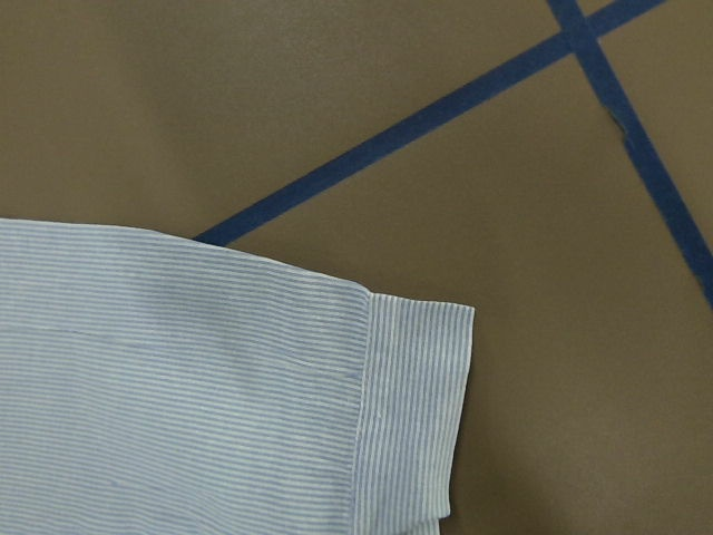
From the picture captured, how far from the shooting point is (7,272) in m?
0.242

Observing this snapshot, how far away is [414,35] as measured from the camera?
0.710 feet

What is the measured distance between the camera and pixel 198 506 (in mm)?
228

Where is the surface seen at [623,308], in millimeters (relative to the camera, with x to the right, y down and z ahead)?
(108, 17, 209)

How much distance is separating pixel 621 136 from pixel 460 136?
0.209 ft

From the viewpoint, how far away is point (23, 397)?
24.4cm

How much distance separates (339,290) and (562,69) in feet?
0.421

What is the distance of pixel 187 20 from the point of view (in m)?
0.229

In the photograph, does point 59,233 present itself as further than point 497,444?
Yes

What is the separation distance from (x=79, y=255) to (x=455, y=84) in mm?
185

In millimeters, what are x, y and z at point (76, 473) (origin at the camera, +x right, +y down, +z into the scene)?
(-132, 98, 242)

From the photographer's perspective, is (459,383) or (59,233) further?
(59,233)

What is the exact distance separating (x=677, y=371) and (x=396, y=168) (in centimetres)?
14.1

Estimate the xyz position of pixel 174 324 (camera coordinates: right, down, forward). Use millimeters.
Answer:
(-82, 27, 232)

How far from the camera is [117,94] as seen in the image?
0.235 meters

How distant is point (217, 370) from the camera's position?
0.228 meters

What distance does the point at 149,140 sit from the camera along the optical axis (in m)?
0.233

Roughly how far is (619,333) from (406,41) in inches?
5.90

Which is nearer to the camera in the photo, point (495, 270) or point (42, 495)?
point (495, 270)

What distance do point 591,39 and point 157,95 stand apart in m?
0.187

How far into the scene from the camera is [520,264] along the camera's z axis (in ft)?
0.702
